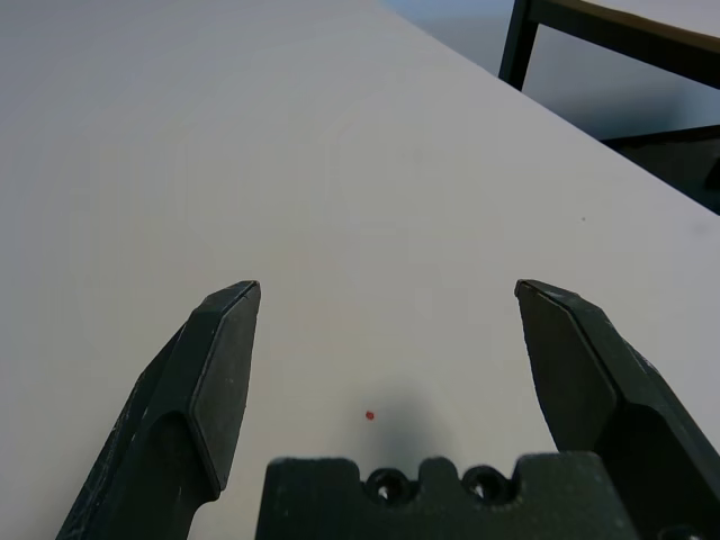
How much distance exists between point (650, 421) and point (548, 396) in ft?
0.10

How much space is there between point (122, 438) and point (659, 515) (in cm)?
8.9

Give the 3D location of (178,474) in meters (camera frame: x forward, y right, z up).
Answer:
(0.080, -0.032, -0.037)

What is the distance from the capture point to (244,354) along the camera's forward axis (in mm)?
113

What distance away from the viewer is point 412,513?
56mm

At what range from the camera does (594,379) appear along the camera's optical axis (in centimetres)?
8.4

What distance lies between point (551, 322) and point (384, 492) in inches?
2.47

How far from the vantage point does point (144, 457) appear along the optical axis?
2.78 inches

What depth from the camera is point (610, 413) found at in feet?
0.26

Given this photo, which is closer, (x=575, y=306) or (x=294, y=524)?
(x=294, y=524)

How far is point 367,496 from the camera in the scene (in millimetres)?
58

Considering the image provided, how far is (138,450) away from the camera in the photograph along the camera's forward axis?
0.07 metres

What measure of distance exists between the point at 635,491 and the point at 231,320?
0.284 feet

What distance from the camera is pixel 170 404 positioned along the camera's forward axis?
0.255ft

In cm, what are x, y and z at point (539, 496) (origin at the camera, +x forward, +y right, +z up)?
(5.7, 2.4, -2.9)

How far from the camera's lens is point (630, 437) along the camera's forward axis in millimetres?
77

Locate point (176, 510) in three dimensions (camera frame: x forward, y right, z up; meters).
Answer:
(0.078, -0.032, -0.043)
